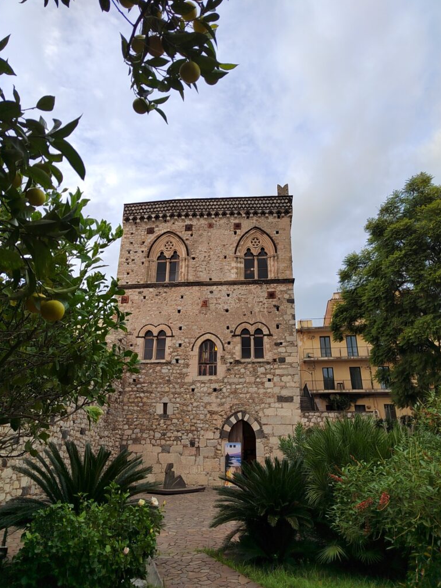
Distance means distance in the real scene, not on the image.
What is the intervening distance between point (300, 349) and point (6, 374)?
79.7ft

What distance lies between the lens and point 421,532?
364 centimetres

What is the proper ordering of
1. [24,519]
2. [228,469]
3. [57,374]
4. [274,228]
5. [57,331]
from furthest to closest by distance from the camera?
[274,228]
[228,469]
[24,519]
[57,331]
[57,374]

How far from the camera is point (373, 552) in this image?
466cm

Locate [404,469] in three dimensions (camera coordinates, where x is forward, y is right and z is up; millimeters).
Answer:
(3912, 1821, -1739)

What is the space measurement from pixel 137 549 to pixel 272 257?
12.2m

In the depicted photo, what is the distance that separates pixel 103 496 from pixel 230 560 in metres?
1.87

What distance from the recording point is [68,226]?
1.24 meters

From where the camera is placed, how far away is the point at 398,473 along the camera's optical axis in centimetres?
387

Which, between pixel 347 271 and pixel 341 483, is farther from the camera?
pixel 347 271

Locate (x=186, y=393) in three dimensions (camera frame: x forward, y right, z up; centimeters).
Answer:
(1341, -117, -338)

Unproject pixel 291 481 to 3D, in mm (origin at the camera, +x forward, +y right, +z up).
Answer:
(5334, 967, -2546)

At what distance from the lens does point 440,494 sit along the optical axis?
3439 mm

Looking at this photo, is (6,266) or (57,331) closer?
(6,266)

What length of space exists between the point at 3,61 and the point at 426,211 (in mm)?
13055

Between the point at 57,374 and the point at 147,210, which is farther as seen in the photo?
the point at 147,210

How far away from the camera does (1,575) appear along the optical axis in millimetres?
3850

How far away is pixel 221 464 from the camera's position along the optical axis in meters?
12.4

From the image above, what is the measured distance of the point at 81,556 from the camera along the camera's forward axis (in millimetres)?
3470

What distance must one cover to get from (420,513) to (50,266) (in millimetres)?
3749

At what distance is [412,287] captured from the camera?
39.2 ft

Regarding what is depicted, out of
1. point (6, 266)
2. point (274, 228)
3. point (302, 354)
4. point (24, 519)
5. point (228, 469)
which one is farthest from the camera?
point (302, 354)

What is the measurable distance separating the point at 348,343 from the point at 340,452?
2091 cm
